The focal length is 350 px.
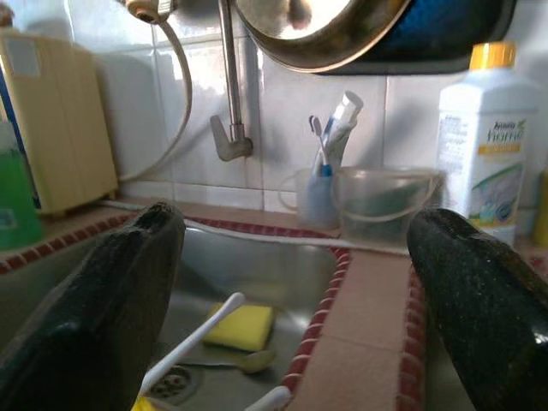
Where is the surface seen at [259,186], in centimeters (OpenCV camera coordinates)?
(-2.5, -2.5, 58.3)

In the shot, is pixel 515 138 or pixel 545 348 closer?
pixel 545 348

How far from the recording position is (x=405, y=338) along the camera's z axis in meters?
0.274

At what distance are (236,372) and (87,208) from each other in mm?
410

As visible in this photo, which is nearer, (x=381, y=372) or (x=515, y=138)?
(x=381, y=372)

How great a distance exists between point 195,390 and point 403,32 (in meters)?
0.497

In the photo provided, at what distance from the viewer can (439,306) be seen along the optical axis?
84mm

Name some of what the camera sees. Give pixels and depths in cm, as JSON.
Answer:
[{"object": "sink", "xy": [256, 265], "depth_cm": 51.4}]

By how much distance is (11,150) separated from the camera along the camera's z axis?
17.82 inches

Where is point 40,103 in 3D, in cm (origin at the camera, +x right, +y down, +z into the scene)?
(-35.9, -15.0, 52.4)

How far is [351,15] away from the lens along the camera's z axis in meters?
0.378

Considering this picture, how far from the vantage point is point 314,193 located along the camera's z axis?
475 millimetres

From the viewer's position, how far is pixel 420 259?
0.094m

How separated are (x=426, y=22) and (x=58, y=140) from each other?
55.6cm

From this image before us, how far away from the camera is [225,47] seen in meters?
0.502

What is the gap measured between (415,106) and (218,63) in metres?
0.307

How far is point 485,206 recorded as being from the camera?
0.368m

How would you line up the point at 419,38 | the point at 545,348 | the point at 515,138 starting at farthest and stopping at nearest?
1. the point at 419,38
2. the point at 515,138
3. the point at 545,348
